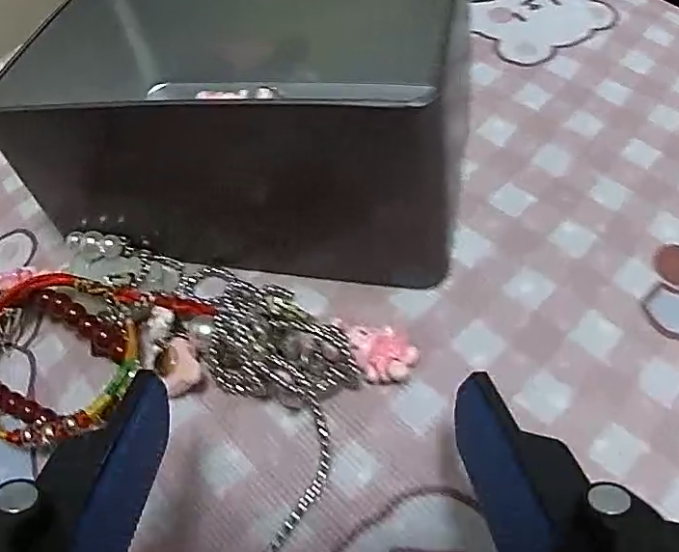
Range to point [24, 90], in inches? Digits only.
6.8
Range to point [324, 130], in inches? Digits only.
5.1
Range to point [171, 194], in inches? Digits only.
6.4
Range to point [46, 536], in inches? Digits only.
2.7
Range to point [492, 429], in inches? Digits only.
4.0
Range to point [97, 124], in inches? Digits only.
5.7
